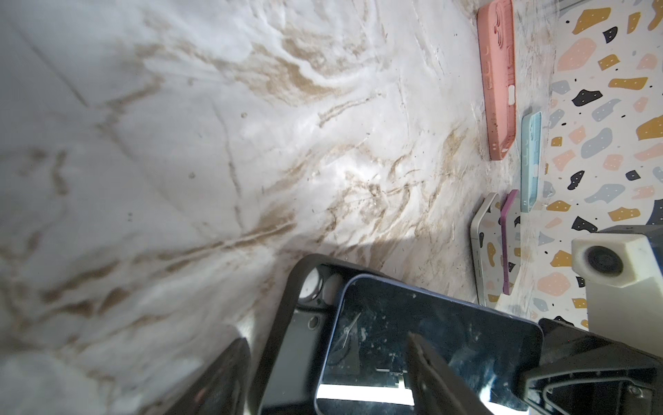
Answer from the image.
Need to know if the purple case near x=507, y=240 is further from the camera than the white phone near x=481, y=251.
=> yep
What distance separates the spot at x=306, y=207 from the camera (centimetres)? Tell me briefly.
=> The spot at x=306, y=207 lies at roughly 11.2 cm from the camera.
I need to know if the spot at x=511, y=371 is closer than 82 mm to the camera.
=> nope
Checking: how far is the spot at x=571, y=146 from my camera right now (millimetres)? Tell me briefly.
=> Measured from the camera, the spot at x=571, y=146 is 539 mm away.
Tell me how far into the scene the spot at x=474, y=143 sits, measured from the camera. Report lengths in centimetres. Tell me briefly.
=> The spot at x=474, y=143 is at a depth of 24.3 cm.
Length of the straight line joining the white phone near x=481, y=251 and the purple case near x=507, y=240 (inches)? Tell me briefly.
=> The distance from the white phone near x=481, y=251 to the purple case near x=507, y=240 is 4.0 in.
